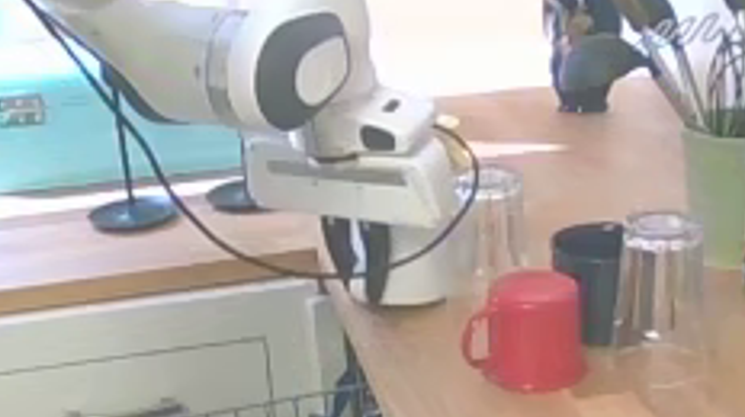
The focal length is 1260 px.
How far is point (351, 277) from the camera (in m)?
1.180
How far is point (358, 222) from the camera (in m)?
1.139
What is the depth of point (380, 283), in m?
1.181
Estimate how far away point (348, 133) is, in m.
1.055
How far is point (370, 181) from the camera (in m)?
1.098
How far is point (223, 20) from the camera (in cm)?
96.8
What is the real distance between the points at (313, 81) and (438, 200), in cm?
16.9
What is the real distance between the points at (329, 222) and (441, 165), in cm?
13.4
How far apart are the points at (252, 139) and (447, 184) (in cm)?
18.6
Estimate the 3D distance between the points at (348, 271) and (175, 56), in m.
0.289
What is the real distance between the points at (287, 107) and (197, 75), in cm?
7.5
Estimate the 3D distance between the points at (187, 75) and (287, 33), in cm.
8.7
